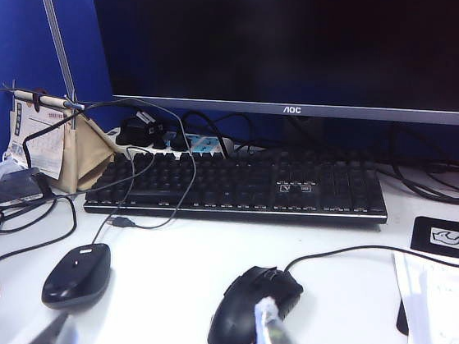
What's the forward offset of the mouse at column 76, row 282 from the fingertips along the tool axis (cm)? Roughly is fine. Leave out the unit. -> 21
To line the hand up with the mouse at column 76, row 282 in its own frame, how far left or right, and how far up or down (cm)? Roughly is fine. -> 13 left / 22 down
